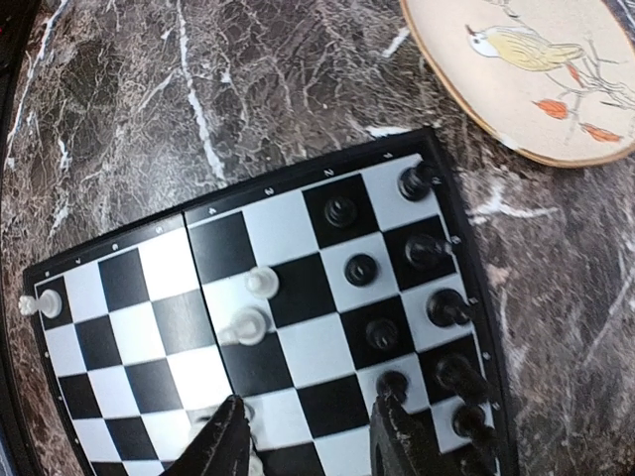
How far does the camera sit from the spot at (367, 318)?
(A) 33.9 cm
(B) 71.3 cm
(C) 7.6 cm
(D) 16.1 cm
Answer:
(D) 16.1 cm
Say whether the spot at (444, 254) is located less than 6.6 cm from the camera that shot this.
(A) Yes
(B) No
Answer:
(B) No
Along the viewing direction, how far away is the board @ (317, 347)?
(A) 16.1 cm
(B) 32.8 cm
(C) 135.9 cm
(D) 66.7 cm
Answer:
(A) 16.1 cm
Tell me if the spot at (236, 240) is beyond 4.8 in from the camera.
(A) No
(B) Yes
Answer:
(B) Yes
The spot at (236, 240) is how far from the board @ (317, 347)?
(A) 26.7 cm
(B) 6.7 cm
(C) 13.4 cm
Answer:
(B) 6.7 cm
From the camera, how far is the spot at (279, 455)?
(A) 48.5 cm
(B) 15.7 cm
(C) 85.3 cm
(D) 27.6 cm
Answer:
(B) 15.7 cm
